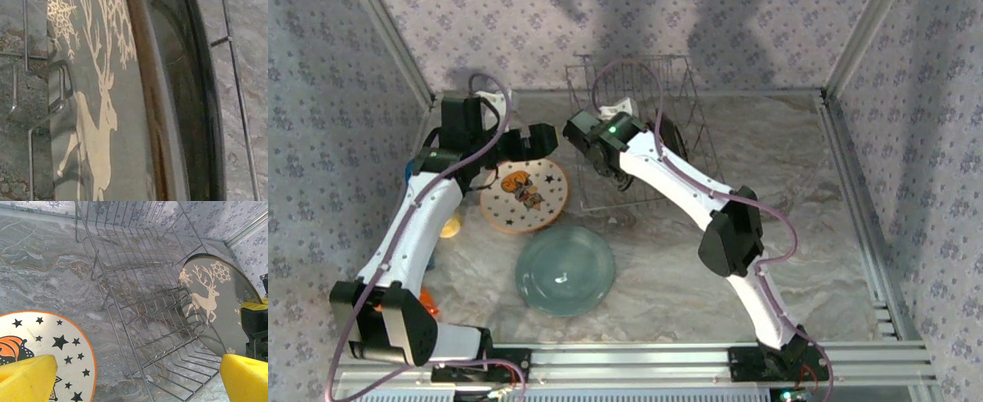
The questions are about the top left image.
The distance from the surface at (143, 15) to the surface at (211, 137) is 2.1 inches.
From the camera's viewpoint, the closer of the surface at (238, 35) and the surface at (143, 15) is the surface at (143, 15).
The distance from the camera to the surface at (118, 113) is 5.4 inches.
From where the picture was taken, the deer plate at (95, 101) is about 6.5 inches away.
